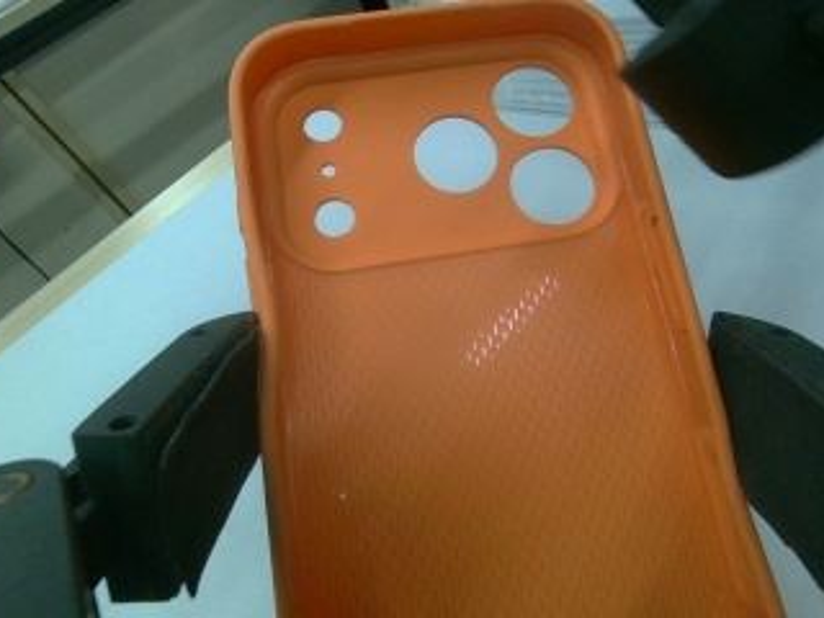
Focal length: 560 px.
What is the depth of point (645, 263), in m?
0.096
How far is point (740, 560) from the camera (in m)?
0.081
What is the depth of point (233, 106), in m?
0.095
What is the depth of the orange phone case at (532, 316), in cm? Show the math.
Actual size ≈ 6.7 cm
Edges: (267, 342), (690, 302)
Size in the image = √((690 − 267)² + (342 − 302)²) = 425 px
Depth = focal length × actual size / size in the image = 560 × 6.7 / 425 = 8.8 cm
